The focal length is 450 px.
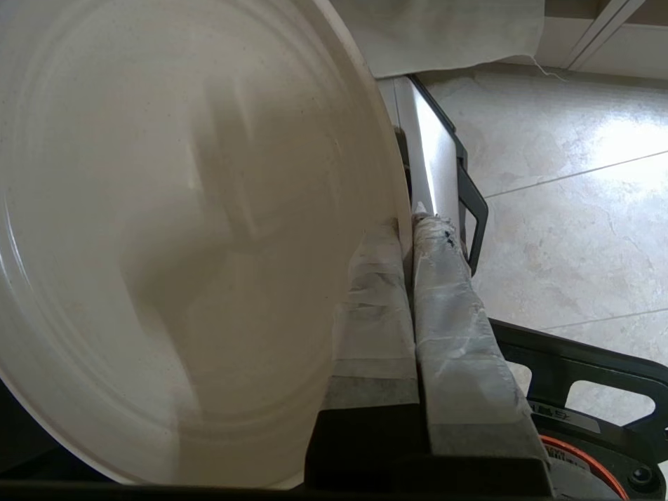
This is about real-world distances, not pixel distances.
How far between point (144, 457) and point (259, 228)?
0.109 meters

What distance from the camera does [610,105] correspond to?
863 millimetres

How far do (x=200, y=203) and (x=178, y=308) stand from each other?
5.0 centimetres

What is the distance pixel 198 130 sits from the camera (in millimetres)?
185

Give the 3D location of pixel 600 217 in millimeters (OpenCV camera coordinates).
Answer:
(567, -71, 916)

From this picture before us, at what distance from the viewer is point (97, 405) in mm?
205

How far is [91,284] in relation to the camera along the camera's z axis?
212 millimetres

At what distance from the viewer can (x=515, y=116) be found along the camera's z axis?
930 millimetres

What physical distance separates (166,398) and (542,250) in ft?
3.068

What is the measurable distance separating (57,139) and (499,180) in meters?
0.916

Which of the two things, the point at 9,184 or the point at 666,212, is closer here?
the point at 9,184

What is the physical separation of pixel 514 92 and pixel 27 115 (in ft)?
3.049

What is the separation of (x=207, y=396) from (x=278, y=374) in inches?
1.50

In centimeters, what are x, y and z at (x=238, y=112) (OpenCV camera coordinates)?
(-3.6, -5.2, 17.4)

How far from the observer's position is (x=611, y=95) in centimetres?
85.9

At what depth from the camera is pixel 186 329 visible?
0.210 m

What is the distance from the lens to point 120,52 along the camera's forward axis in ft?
0.584

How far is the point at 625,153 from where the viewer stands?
873 millimetres

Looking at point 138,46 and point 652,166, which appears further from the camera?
point 652,166

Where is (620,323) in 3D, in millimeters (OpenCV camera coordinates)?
(633, 162, 945)

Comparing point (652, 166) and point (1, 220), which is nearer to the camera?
point (1, 220)
